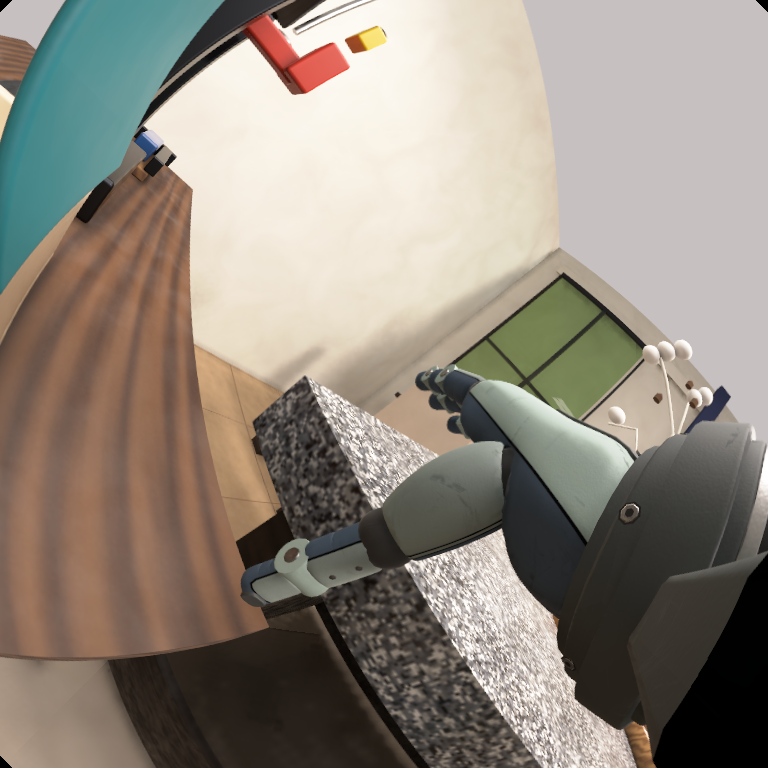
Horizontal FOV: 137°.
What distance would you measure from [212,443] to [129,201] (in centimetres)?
133.1

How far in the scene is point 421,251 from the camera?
81.93 inches

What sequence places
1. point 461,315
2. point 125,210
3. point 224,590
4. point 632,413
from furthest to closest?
point 461,315
point 632,413
point 125,210
point 224,590

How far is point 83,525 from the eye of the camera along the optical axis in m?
0.069

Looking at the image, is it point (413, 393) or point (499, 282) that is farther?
point (499, 282)

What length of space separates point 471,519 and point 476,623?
0.537ft

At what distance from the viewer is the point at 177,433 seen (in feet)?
0.479

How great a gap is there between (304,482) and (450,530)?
0.483ft

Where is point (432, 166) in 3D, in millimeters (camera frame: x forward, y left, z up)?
(1599, -288, 1293)

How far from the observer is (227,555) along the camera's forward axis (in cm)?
12.2

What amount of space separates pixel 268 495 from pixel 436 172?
2045 mm

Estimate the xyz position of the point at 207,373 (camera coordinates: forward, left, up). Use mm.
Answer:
(1669, 1019, 61)

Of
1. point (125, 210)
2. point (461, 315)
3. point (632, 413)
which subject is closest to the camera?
point (125, 210)

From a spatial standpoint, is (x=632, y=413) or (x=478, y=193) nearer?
(x=478, y=193)

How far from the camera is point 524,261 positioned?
8.859ft

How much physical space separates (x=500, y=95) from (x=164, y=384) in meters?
2.292

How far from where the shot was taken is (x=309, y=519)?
7.40 inches

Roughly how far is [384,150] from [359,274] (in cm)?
81.1

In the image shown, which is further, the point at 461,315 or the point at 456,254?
the point at 461,315

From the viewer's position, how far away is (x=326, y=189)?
145.1 centimetres

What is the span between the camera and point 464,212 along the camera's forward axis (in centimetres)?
197.4

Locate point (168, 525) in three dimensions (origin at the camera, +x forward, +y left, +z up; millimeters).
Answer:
(105, 91, -60)

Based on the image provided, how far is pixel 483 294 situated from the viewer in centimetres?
278.4
